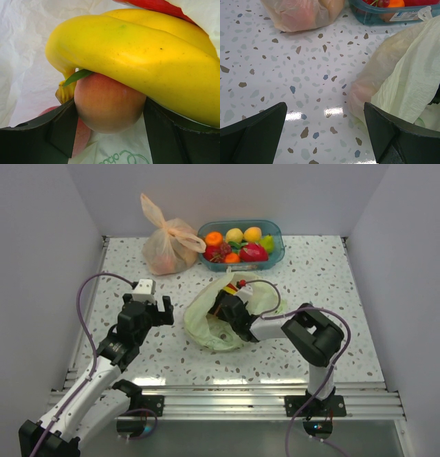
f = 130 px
Find the depth of the bag near 412,75. Round it. Answer: 19cm.
how far is the bag near 412,75 off the gripper centerline, left or right? Round it. Answer: 12cm right.
